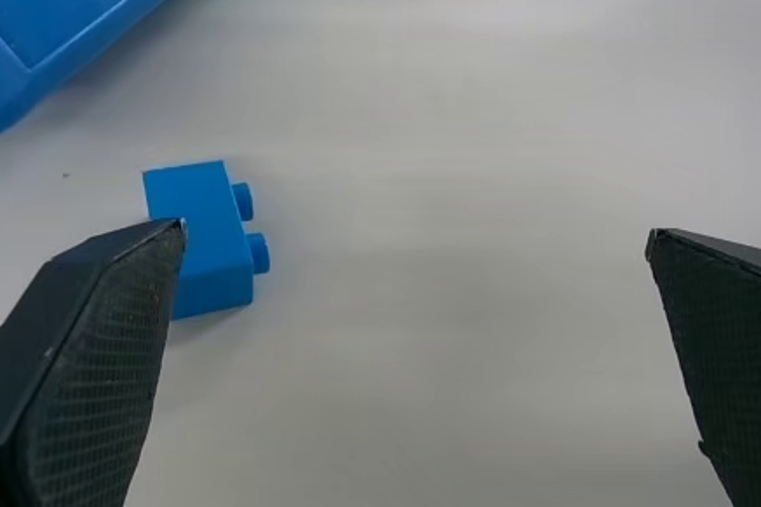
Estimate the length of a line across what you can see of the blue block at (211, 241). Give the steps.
Actual size ~ 3.5 cm
Endpoints: (192, 164), (228, 309)
Size in the image = sqrt((228 - 192)**2 + (309 - 164)**2) = 149 px
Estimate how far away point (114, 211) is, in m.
0.17
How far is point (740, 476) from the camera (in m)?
0.08
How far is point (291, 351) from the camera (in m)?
0.15
